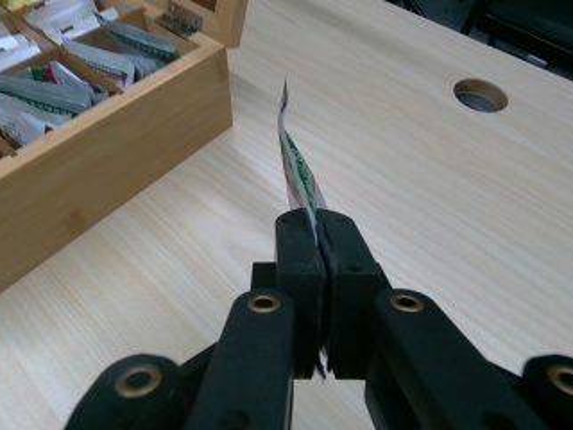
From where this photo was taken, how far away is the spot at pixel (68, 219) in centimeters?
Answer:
Roughly 24.7 centimeters.
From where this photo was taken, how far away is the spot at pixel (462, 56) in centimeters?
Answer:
Roughly 40.7 centimeters.
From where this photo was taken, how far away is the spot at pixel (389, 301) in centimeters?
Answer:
Roughly 7.1 centimeters.
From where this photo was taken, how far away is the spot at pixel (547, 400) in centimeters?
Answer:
Roughly 5.4 centimeters.
